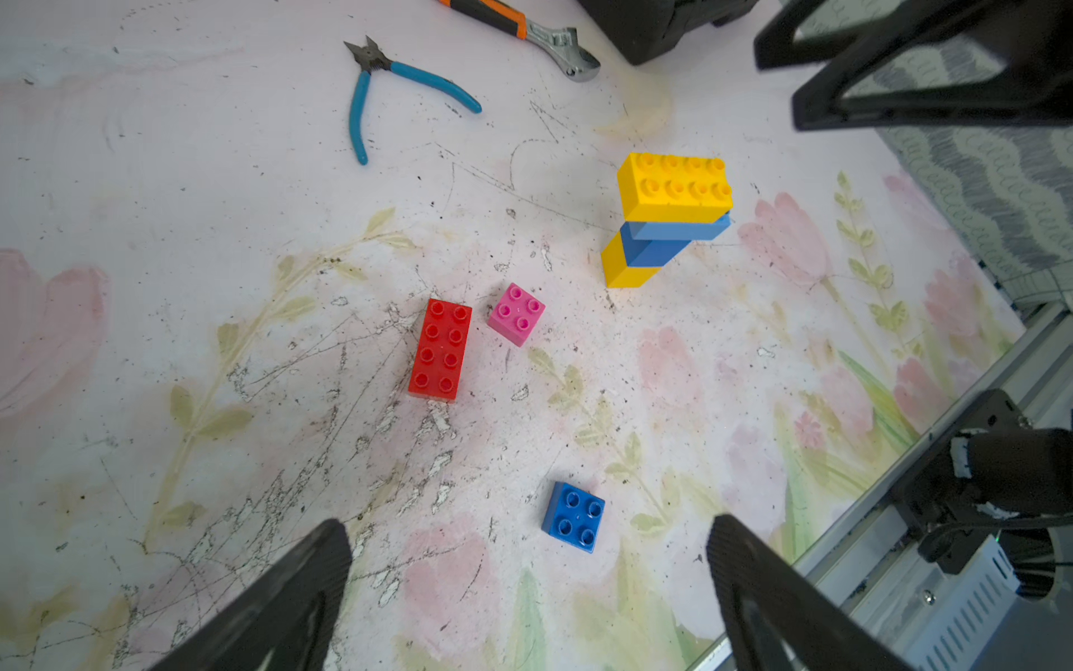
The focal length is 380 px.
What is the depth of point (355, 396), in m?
0.255
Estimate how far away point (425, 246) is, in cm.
29.9
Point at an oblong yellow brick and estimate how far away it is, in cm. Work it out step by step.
Pixel: (623, 278)
Edge pixels: (603, 251), (642, 284)
Apparent size = sqrt((642 - 603)**2 + (284 - 251)**2) = 51 px
Actual size ~ 4.3 cm
Depth = focal length * actual size / apparent size = 380 * 4.3 / 51 = 32.0 cm
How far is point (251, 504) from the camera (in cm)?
22.5
